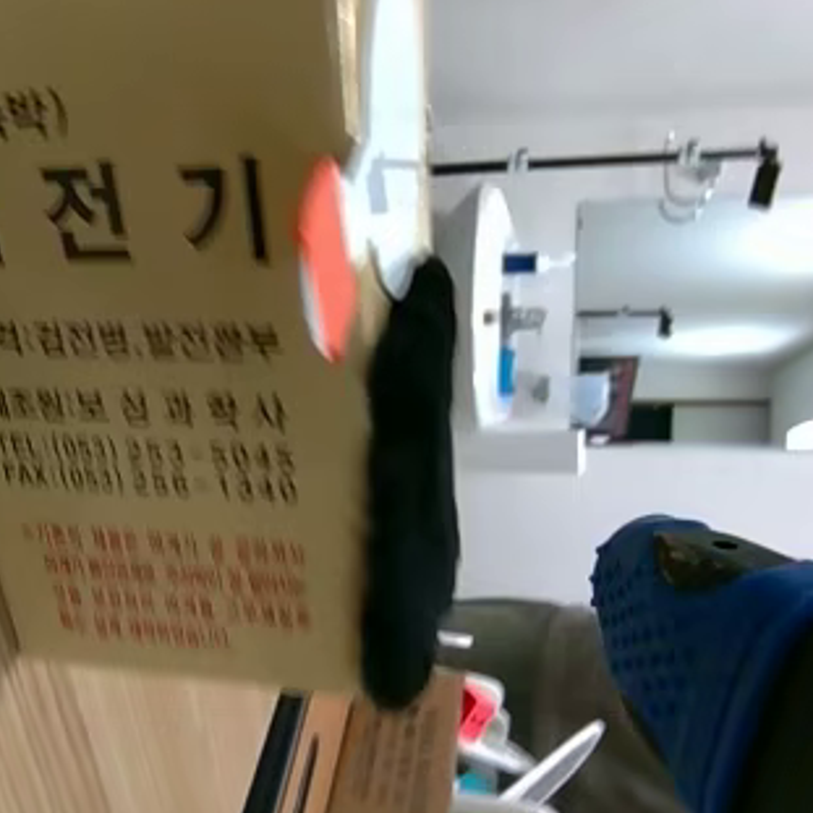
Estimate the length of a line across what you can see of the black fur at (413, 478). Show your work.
True span ≈ 10.2 cm
Edges: (406, 705), (420, 268)
Apparent span = √((420 - 406)² + (705 - 268)²) = 437 px
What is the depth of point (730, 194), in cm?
232.8
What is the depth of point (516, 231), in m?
2.503
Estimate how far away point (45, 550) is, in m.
0.256
